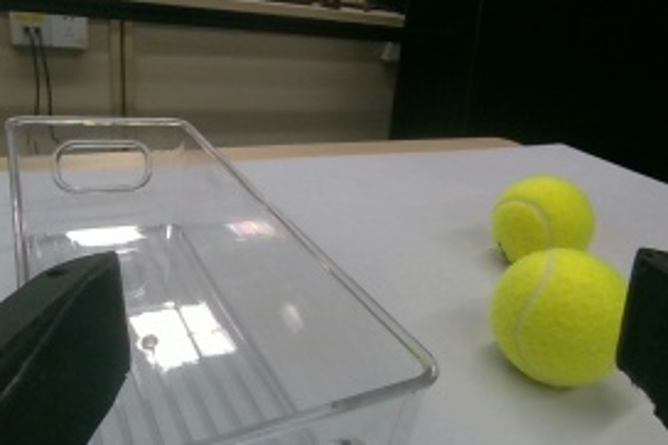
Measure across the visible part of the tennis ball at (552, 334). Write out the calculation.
True span ≈ 6.3 cm
Opposite edges: (545, 382), (566, 248)
Span in pixels = √((566 - 545)² + (382 - 248)²) = 136 px
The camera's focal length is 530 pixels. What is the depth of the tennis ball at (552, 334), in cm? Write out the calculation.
Distance = focal length × true span / span in pixels = 530 × 6.3 / 136 = 24.6 cm
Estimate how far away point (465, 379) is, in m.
0.260
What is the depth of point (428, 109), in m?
1.551
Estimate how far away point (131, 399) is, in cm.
21.9
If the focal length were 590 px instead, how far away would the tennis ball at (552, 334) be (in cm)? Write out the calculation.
Distance = focal length × true span / span in pixels = 590 × 6.3 / 136 = 27.3 cm
